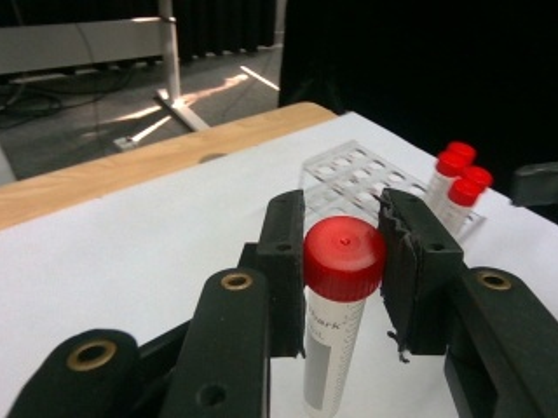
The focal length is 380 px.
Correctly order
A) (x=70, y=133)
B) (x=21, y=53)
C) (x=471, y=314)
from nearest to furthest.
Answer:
(x=471, y=314), (x=21, y=53), (x=70, y=133)

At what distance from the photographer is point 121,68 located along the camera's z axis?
6.818ft

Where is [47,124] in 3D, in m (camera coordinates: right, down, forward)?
(-0.938, -0.345, 1.610)

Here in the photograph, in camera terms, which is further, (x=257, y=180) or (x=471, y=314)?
(x=257, y=180)

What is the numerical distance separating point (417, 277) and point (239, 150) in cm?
47.3

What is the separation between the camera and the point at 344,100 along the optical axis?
4.895 feet

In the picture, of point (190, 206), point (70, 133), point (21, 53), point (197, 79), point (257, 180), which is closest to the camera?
point (190, 206)

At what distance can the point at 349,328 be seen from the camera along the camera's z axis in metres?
0.099

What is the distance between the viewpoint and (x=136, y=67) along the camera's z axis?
212.8 cm

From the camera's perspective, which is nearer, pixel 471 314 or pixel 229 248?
pixel 471 314

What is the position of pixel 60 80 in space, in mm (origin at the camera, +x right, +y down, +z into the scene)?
(-1058, -623, 1912)

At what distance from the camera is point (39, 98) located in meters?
1.760

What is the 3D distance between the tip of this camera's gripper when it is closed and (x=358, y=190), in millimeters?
232

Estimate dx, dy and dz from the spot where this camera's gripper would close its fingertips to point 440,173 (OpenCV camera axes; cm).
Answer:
(10.6, -3.5, 17.0)

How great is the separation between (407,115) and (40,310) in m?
1.158

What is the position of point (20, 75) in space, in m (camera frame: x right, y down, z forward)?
(-1.198, -0.620, 1.841)

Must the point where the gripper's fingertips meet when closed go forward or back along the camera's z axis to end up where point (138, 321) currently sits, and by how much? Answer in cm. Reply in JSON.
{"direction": "forward", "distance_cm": 18.4}

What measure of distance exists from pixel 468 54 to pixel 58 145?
1.460m

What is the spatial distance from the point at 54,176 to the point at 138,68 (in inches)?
74.35

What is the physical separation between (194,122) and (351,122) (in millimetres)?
1224

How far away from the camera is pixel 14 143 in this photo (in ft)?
4.896

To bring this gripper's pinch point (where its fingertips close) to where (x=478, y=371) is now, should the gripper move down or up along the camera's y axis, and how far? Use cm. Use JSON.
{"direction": "down", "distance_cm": 2.1}

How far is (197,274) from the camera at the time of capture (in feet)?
1.101

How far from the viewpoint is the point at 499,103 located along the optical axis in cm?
91.3

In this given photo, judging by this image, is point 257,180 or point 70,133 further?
point 70,133

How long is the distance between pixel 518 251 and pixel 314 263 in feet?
1.289

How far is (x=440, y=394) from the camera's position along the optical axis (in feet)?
0.880
